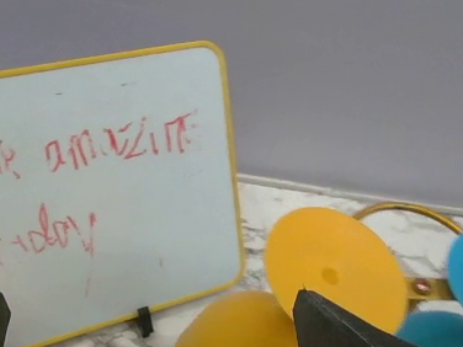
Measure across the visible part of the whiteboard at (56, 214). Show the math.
Real size ≈ 27.6 cm
Endpoints: (34, 66), (75, 334)
Size in the image = sqrt((75 - 34)^2 + (334 - 66)^2) = 271 px
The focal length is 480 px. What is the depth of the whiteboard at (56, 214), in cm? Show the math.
Depth = focal length * real size / size in the image = 480 * 27.6 / 271 = 48.9 cm
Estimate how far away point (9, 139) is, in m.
0.447
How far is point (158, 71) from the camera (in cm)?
47.7
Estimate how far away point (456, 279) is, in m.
0.237
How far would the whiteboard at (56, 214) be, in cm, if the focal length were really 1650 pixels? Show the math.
Depth = focal length * real size / size in the image = 1650 * 27.6 / 271 = 168.0 cm
